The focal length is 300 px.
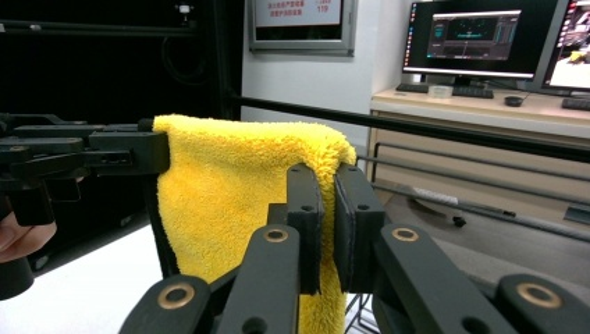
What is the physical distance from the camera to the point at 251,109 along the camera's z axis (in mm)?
1806

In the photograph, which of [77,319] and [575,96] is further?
[575,96]

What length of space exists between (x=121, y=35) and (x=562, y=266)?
7.228 feet

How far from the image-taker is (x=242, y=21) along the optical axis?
1.559m

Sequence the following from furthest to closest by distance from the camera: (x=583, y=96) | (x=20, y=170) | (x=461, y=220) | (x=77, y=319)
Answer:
(x=461, y=220)
(x=583, y=96)
(x=77, y=319)
(x=20, y=170)

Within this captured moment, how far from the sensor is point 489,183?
127.8 cm

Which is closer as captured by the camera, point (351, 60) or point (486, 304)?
point (486, 304)

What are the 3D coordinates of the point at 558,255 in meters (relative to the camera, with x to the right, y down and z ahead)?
(1.304, 0.438, 1.482)

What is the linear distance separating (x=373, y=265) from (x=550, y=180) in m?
1.439

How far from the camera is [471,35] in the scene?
147.5 centimetres

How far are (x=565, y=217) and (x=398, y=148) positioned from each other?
68.3 centimetres

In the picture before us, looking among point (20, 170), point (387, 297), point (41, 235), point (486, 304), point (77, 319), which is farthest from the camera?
point (77, 319)

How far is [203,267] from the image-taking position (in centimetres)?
17.8

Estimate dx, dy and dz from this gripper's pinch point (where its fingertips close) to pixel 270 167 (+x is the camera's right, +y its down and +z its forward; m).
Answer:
(-0.019, -0.006, 0.021)

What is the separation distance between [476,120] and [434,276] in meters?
1.344

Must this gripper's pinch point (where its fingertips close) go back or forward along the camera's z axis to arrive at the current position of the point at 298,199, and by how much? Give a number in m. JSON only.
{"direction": "back", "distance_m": 0.032}

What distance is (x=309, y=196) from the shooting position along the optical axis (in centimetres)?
8.2

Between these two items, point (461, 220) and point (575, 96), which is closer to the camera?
point (575, 96)

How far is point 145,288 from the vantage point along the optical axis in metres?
0.473

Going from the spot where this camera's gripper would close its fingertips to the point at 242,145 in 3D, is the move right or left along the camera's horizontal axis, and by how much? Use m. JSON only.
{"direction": "left", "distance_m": 0.032}

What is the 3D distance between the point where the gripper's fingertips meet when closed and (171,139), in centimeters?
10.5

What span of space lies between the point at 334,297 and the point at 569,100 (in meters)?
1.589

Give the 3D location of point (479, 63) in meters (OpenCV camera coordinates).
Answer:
(0.917, -0.512, 1.488)

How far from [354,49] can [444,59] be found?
546 millimetres

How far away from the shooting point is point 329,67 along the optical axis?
4.878ft

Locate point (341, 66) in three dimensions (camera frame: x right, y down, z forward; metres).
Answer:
(0.226, -0.482, 1.449)

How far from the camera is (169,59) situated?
1.465 m
